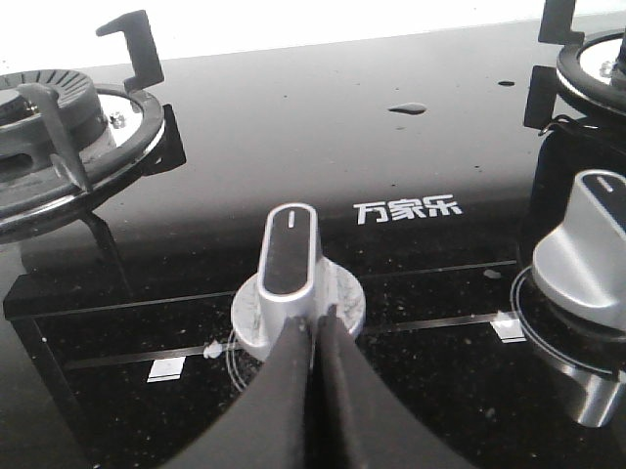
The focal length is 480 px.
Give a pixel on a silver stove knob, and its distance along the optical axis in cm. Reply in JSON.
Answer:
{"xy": [291, 265], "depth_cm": 13.3}

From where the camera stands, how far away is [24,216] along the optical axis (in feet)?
0.785

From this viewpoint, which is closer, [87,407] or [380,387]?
[380,387]

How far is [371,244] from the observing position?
203 millimetres

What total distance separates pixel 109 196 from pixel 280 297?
170mm

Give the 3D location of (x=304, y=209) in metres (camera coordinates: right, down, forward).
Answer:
(-0.003, -0.002, 0.158)

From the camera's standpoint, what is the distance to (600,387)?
0.464 ft

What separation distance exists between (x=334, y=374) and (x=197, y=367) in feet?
0.285

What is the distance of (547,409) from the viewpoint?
13.7 centimetres

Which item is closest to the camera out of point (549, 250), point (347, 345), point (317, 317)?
point (347, 345)

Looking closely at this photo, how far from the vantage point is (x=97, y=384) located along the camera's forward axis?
6.21 inches

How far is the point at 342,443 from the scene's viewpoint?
69 mm

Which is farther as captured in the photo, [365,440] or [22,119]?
[22,119]

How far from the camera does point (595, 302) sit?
0.486 feet

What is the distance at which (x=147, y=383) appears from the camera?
15.6cm

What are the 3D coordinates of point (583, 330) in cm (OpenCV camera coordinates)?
(8.7, 3.8, 15.7)
